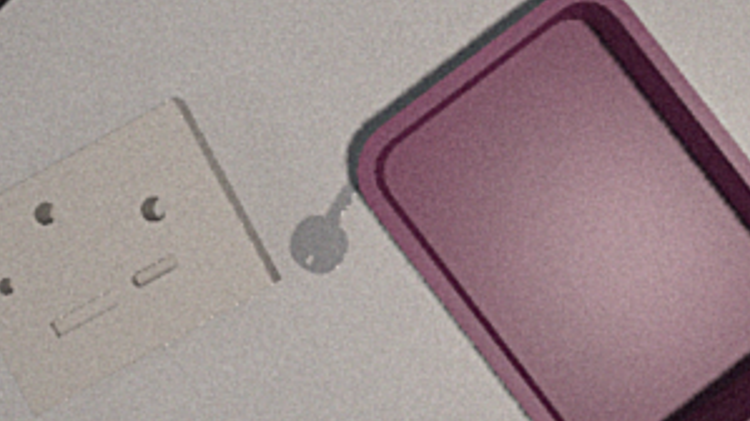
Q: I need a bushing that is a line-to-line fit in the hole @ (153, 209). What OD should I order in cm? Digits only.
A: 1.1
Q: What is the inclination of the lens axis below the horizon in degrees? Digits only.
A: 84
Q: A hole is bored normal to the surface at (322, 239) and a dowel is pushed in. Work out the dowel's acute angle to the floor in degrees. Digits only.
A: 90
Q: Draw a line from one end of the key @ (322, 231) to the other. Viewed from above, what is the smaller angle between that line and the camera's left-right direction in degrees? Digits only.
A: 60
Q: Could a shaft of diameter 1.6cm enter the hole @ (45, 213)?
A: No.
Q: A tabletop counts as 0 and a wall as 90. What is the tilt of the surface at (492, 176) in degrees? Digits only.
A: 0
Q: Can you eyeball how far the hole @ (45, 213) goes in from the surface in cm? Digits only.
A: 1.7
